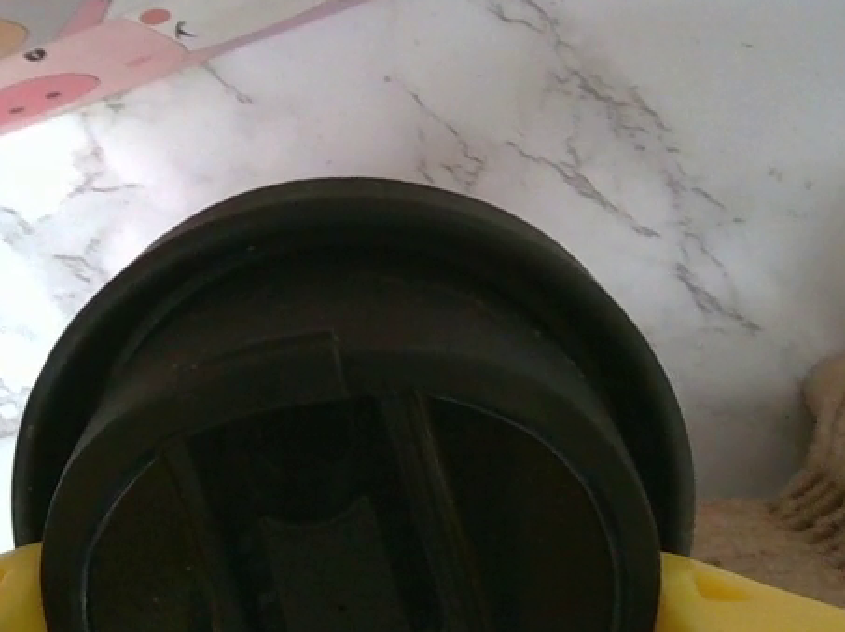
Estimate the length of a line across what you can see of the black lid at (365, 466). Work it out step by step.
Physical size ≈ 8.7 cm
Endpoints: (17, 466), (685, 466)
Size in pixels = 685 − 17 = 668 px
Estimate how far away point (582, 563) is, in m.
0.081
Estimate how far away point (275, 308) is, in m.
0.081
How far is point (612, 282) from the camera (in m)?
0.198
